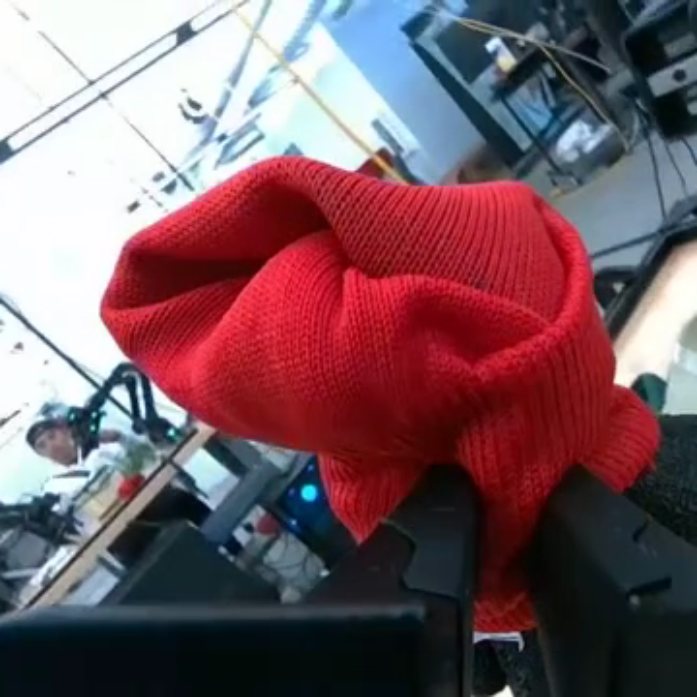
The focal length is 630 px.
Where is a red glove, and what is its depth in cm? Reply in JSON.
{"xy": [353, 312], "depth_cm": 8.4}
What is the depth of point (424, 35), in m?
4.654
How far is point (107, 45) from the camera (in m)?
4.049
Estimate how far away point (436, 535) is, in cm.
7.1
